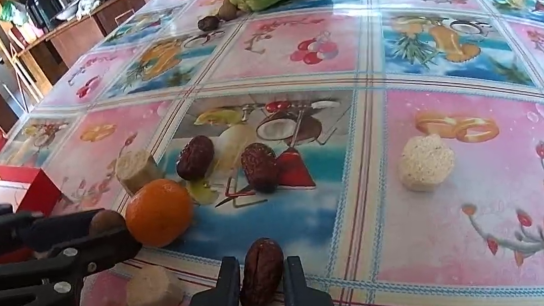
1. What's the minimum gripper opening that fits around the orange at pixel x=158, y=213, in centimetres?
Something like 3.3 cm.
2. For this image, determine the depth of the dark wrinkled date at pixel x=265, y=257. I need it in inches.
Close to 4.7 in.
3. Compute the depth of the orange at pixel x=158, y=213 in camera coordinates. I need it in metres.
Roughly 0.131 m.
